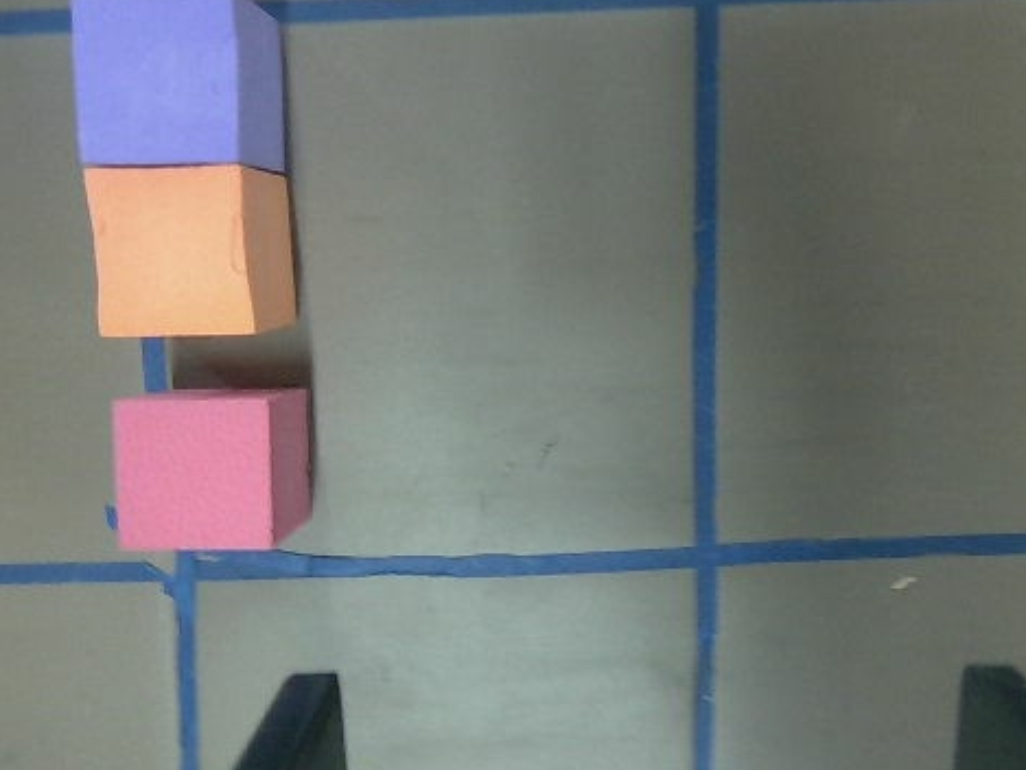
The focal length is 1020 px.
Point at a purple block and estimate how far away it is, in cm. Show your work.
Location: (176, 64)
Edge pixels: (75, 79), (281, 79)
Size in the image = 281 - 75 = 206 px
Physical size: about 7.4 cm
Distance = focal length * physical size / size in the image = 1020 * 7.4 / 206 = 36.6 cm
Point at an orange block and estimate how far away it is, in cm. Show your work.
Location: (195, 261)
Edge pixels: (97, 254), (290, 247)
Size in the image = sqrt((290 - 97)^2 + (254 - 247)^2) = 193 px
Physical size: about 7.3 cm
Distance = focal length * physical size / size in the image = 1020 * 7.3 / 193 = 38.6 cm
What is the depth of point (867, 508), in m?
0.454
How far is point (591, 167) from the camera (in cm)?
42.7
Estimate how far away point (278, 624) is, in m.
0.464
